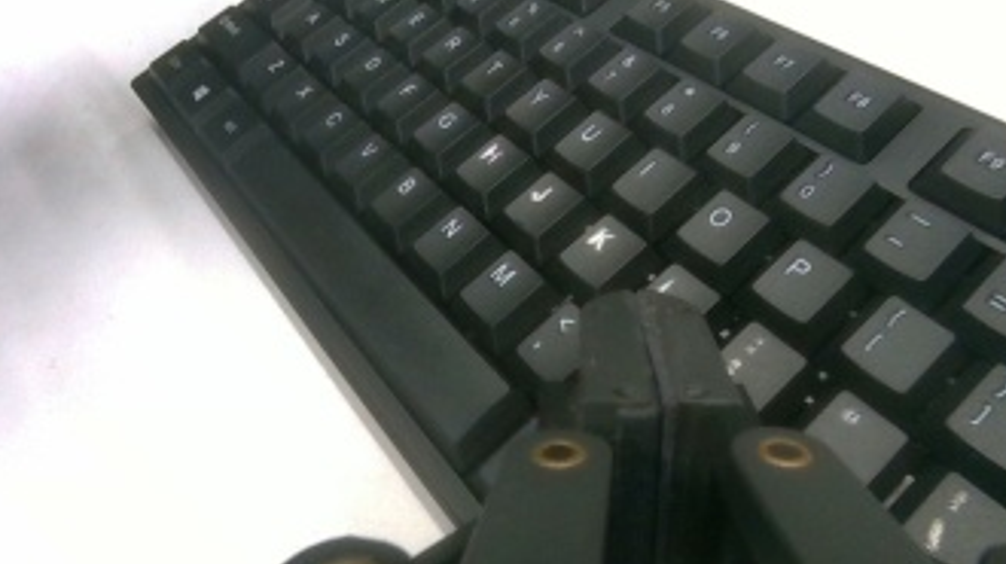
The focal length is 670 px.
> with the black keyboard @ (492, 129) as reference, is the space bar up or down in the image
down
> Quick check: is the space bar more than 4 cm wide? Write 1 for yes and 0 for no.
0
